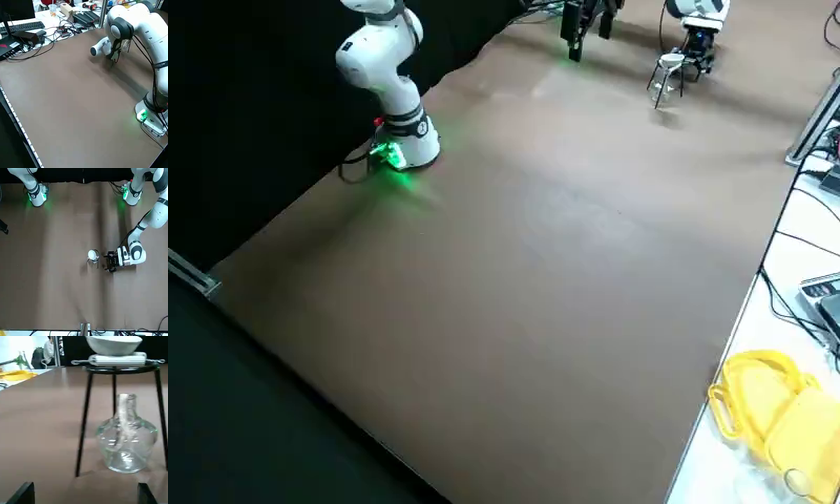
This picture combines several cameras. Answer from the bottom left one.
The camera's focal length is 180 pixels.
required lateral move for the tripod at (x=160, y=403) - Right.
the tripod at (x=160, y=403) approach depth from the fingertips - 0.054 meters.
